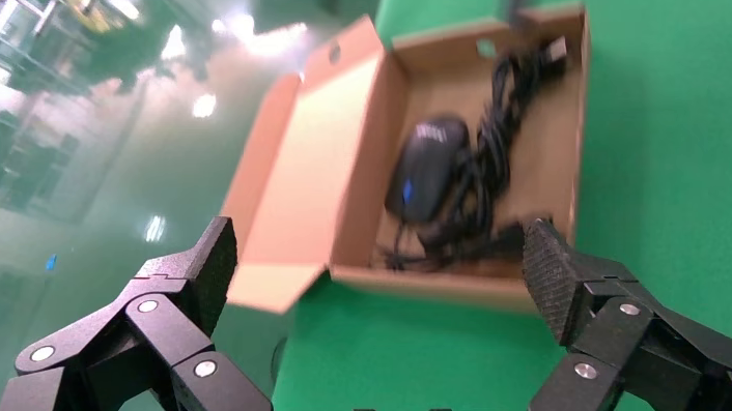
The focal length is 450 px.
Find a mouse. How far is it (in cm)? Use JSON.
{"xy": [427, 163], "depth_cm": 40.7}
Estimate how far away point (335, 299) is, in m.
0.425
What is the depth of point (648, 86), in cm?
34.4
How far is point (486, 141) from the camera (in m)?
0.371
